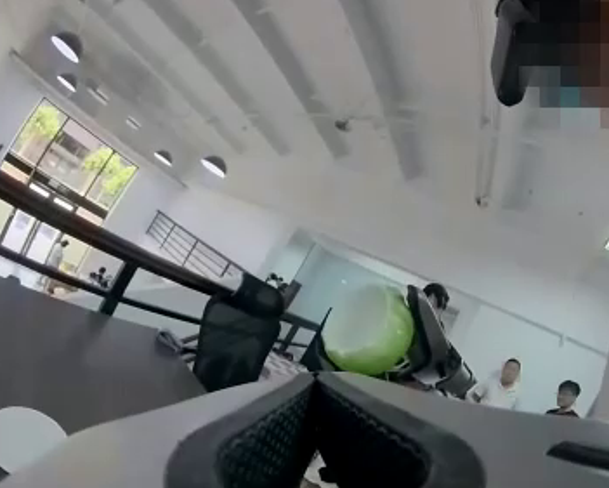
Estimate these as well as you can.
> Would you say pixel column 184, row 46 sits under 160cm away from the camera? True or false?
False
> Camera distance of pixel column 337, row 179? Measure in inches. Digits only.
184.0
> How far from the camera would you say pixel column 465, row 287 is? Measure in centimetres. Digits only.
296.0
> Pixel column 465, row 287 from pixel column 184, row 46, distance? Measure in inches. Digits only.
213.1
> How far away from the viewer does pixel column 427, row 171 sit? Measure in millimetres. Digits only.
3478
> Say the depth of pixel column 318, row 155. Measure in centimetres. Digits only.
492.6
